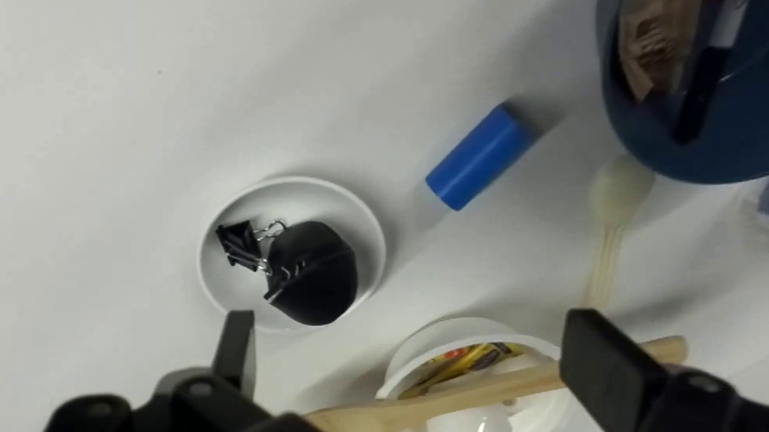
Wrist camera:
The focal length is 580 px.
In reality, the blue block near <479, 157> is 29 mm wide.
